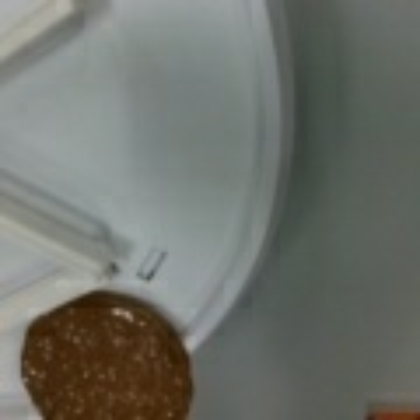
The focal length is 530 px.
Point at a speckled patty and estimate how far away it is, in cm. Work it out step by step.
Position in the image: (103, 355)
Edge pixels: (22, 355), (187, 355)
Size in the image = 187 - 22 = 165 px
True size ≈ 6.9 cm
Distance = focal length · true size / size in the image = 530 · 6.9 / 165 = 22.2 cm
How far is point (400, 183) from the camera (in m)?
0.260
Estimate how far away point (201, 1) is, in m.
0.154
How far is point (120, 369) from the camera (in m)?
0.214
